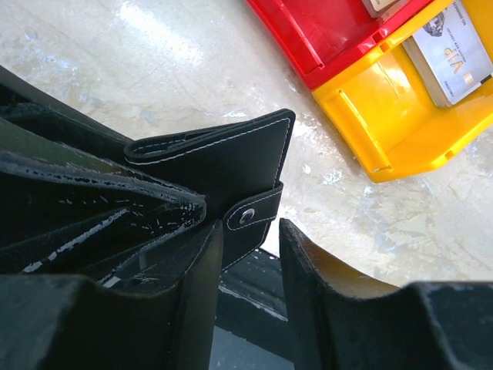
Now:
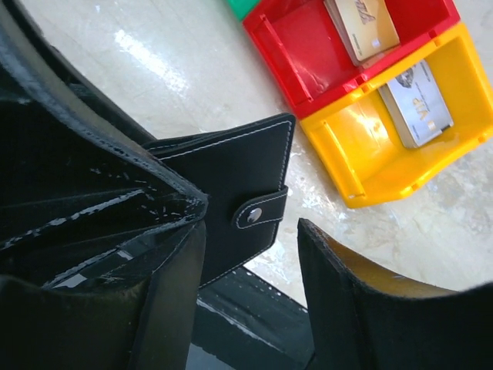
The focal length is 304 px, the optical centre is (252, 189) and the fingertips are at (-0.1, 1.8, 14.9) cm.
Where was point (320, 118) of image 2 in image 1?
[334, 86]
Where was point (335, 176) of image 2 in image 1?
[356, 149]
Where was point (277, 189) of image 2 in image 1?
[271, 187]
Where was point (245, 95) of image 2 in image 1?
[249, 69]
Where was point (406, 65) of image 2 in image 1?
[434, 10]
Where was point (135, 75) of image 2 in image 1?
[129, 62]
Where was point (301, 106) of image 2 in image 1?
[312, 75]
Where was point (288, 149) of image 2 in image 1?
[285, 147]
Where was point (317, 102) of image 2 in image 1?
[330, 68]
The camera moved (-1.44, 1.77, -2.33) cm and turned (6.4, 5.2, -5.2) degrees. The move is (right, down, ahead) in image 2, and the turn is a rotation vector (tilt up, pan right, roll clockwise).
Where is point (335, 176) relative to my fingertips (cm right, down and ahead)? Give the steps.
Match in image 1: (356, 149)
Lens distortion: small
Corrected for the turn = (356, 149) rotated by (-6.4, -5.2, 5.2) degrees = (327, 192)
Shift in y = 192 - 176 = 16 px
Pixels from centre = 192 - 189 = 3 px
Depth = (focal length · move down - pixels from centre · move ahead) / shift = (304 · 1.77 - 3 · (-2.33)) / 16 = (538.08 - (-6.99)) / 16 = 545.07 / 16 = 34.1 cm
Right of the camera = (x - centre x) · depth / focal length = (335 - 252) · 34.1 / 304 = 9.3 cm
Down from the camera = (y - centre y) · depth / focal length = (176 - 189) · 34.1 / 304 = -1.5 cm
Offset = (right, down, depth) - fingertips = (9.3, -1.5, 34.1) - (-0.1, 1.8, 14.9) = (9.4, -3.3, 19.2) cm
Is that point where the fingertips would close? no
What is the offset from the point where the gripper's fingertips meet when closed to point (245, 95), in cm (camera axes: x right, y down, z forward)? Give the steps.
Match in image 1: (249, 69)
Lens distortion: small
Corrected for the turn = (249, 69) rotated by (-6.4, -5.2, 5.2) degrees = (231, 105)
Shift in x = 231 - 245 = -14 px
Pixels from centre = 231 - 252 = -21 px
Depth = (focal length · move right - pixels from centre · move ahead) / shift = (304 · (-1.44) - (-21) · (-2.33)) / (-14) = (-437.76 - 48.93) / (-14) = -486.69 / (-14) = 34.8 cm
Right of the camera = (x - centre x) · depth / focal length = (245 - 252) · 34.8 / 304 = -0.8 cm
Down from the camera = (y - centre y) · depth / focal length = (95 - 189) · 34.8 / 304 = -10.8 cm
Offset = (right, down, depth) - fingertips = (-0.8, -10.8, 34.8) - (-0.1, 1.8, 14.9) = (-0.7, -12.6, 19.9) cm
Is that point where the fingertips would close? no
